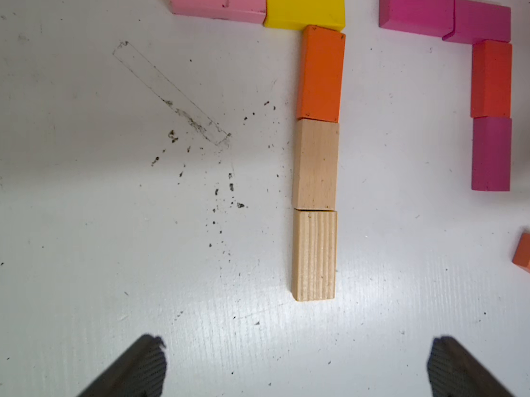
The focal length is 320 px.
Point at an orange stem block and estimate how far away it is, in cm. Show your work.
Pixel: (320, 73)
Edges: (300, 72), (342, 76)
Size in pixels = √((342 − 300)² + (76 − 72)²) = 42 px
Physical size ≈ 3.1 cm
Distance = focal length × physical size ÷ size in pixels = 320 × 3.1 ÷ 42 = 23.6 cm
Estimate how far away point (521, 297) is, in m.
0.302
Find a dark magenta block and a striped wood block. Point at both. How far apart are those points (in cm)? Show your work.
Dark magenta block: pixel (490, 153), depth ≈ 27.0 cm
Striped wood block: pixel (314, 254), depth ≈ 22.6 cm
Offset across the image ≈ 16.6 cm
Depth offset = 27.0 − 22.6 = 4.4 cm
Distance = √(offset across the image² + depth offset²) = √(16.6² + 4.4²) = 17.2 cm
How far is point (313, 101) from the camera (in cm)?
22.3
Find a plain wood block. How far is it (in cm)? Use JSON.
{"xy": [315, 164], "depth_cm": 22.5}
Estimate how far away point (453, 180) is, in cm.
27.6
